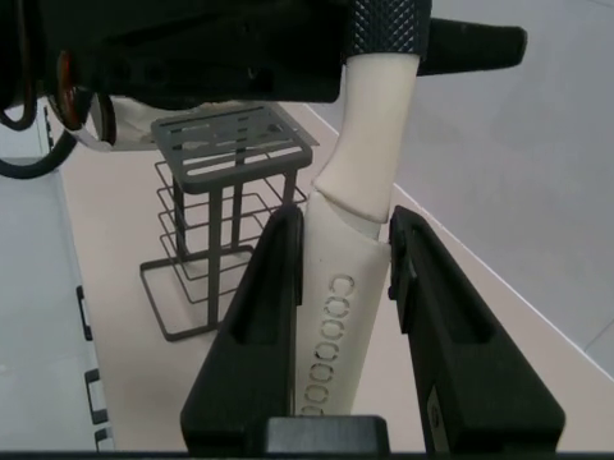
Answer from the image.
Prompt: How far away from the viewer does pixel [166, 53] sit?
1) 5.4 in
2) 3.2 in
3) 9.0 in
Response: 1)

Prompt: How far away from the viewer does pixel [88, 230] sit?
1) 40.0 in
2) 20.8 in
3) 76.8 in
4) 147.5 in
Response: 2)

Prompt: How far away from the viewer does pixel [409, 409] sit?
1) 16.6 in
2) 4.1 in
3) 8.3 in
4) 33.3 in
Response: 1)

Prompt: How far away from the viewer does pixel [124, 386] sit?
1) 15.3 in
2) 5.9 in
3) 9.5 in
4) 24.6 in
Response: 1)

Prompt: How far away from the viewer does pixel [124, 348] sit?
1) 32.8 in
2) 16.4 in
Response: 2)

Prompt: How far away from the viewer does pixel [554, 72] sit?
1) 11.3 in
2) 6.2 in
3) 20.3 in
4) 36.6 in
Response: 3)

